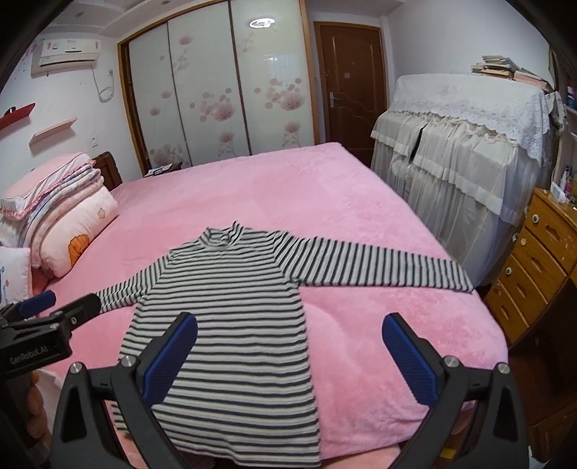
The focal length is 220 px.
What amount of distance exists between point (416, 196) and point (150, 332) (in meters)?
1.493

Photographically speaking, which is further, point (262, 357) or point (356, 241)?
point (356, 241)

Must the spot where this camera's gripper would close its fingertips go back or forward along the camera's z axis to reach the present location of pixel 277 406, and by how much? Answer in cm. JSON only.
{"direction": "forward", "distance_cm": 15.6}

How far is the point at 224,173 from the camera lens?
4.220 ft

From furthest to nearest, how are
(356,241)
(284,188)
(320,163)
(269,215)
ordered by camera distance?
1. (320,163)
2. (284,188)
3. (269,215)
4. (356,241)

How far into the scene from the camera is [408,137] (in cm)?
122.4

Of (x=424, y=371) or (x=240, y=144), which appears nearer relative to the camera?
(x=424, y=371)

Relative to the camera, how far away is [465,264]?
2.838 feet

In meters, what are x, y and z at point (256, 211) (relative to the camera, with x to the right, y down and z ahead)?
(-0.117, -0.139, 0.793)

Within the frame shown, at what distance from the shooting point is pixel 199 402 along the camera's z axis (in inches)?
11.41

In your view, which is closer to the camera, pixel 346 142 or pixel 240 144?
pixel 240 144

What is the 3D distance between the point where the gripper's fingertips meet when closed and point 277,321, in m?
0.303

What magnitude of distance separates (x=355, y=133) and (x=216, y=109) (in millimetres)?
1815

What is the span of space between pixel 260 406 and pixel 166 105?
266.0 centimetres

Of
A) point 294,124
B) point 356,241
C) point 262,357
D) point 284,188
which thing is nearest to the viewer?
point 262,357

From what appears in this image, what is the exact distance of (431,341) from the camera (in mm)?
316

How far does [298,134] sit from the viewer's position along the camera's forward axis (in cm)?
206.9

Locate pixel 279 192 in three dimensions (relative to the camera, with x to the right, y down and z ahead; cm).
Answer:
(-4.1, -23.8, 90.3)

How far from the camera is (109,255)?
2.294 feet

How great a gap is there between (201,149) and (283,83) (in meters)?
1.127

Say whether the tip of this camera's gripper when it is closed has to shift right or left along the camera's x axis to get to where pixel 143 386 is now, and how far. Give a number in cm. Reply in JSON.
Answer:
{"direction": "left", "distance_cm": 5.7}

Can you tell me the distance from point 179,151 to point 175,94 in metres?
0.677

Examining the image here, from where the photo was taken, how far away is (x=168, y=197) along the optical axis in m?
1.112

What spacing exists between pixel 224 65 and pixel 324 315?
236.6 centimetres

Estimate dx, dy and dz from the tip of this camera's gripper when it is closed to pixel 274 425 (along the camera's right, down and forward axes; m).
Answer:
(-0.024, 0.236, 0.132)

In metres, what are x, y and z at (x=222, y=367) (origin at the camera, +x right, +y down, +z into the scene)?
(-0.119, 0.211, 0.343)

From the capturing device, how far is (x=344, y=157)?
1211 millimetres
